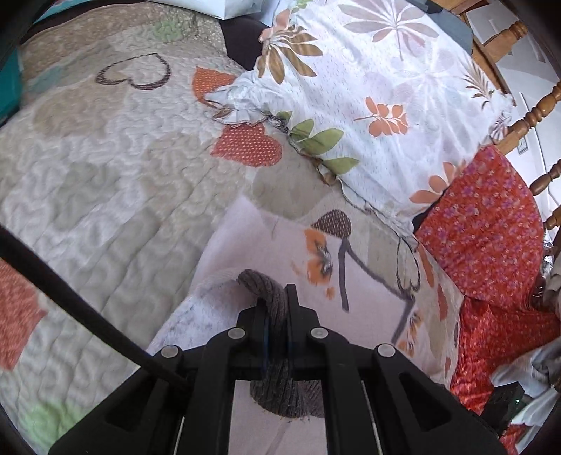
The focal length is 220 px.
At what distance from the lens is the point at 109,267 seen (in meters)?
0.121

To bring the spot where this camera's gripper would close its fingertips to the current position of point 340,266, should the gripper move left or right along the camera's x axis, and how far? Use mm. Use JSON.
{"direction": "right", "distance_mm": 75}

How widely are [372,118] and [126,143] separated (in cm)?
29.6

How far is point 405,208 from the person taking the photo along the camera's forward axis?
33.3 centimetres

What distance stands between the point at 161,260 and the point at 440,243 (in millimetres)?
613

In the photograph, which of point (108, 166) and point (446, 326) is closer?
point (108, 166)

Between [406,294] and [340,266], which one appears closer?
[340,266]

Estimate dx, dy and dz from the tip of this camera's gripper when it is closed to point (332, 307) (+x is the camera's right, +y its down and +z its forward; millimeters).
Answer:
(59, 45, 88)

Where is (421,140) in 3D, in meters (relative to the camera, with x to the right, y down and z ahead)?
(0.217, -0.141, 0.250)

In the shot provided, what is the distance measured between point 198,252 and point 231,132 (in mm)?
154

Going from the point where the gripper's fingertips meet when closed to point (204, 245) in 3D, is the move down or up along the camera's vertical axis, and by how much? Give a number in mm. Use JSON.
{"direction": "up", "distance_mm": 25}

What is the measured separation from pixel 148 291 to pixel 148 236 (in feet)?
0.140

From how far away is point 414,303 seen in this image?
30.2cm

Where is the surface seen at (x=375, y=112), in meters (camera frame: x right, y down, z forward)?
(0.135, -0.169, 0.241)

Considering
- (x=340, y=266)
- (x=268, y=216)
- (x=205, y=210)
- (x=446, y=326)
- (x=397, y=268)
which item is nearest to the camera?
(x=205, y=210)

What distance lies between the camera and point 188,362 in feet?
0.210

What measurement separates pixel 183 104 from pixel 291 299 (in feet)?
0.813

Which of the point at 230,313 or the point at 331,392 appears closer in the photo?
the point at 331,392

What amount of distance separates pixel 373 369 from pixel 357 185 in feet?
0.959

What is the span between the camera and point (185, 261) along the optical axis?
0.163m

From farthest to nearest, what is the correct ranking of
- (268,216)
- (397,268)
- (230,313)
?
(397,268) → (268,216) → (230,313)

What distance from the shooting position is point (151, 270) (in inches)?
5.64

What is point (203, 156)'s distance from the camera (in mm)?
204

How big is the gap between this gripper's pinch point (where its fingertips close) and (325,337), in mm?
59

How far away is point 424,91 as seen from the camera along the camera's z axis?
0.687 feet

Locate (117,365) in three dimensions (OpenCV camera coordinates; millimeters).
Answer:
(-112, 93, 98)

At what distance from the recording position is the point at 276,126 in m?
0.282
